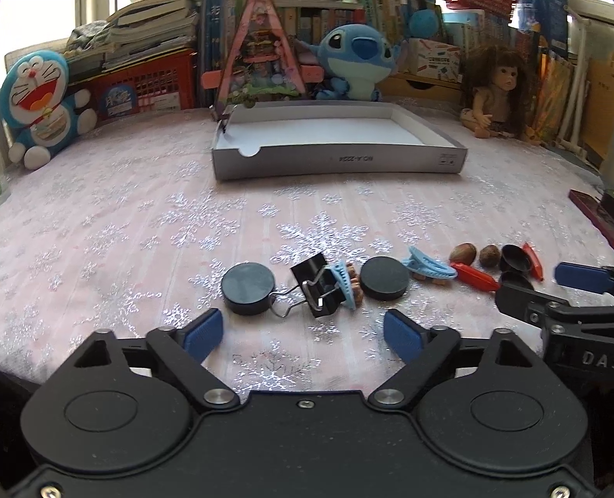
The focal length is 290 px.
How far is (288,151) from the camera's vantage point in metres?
0.279

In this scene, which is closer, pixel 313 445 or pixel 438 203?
pixel 313 445

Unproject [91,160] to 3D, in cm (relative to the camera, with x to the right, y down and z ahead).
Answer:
(-34.1, -13.9, 35.1)

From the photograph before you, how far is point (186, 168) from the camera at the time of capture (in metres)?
0.308

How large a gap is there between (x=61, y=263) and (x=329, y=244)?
0.231m

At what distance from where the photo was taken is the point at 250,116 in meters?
0.451

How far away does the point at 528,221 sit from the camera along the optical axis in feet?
0.849

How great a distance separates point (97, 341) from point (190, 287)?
0.103 m

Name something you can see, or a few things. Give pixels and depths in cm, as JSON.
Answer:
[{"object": "desk", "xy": [113, 231], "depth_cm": 21.9}]

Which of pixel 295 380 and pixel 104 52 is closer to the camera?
pixel 295 380

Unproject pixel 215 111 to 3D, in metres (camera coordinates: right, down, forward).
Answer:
(-0.167, -0.251, 0.470)

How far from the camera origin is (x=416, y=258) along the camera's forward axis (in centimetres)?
19.1

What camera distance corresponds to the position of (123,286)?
0.174 meters

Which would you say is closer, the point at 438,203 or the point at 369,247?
the point at 369,247

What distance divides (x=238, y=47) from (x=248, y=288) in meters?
0.443

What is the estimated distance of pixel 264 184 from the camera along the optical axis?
0.283 m

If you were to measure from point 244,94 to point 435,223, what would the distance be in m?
0.411

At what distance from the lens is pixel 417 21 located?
0.477 m
